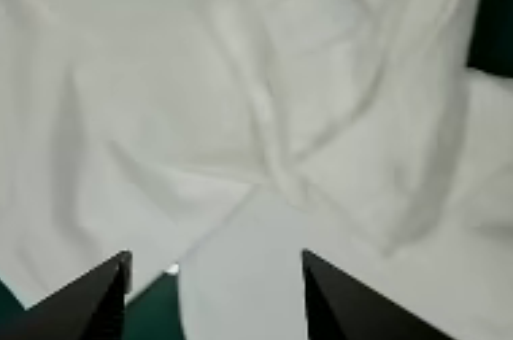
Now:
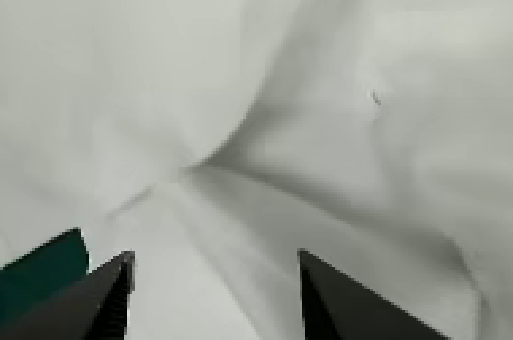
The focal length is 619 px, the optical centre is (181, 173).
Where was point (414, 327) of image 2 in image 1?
on the gripper
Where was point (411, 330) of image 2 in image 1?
on the gripper
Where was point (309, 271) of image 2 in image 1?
on the gripper
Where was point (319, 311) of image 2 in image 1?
on the gripper
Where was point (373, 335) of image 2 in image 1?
on the gripper
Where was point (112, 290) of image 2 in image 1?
on the gripper
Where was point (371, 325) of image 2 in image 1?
on the gripper
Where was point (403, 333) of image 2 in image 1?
on the gripper
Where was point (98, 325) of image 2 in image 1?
on the gripper
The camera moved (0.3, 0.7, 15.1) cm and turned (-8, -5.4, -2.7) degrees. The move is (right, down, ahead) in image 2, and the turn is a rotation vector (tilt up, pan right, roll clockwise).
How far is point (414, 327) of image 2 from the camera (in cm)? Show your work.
Same point in image 1: it moves with the camera, so can't triangulate
Depth by eye ≈ 11.7 cm
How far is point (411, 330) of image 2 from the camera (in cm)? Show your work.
Same point in image 1: it moves with the camera, so can't triangulate
Depth by eye ≈ 11.5 cm
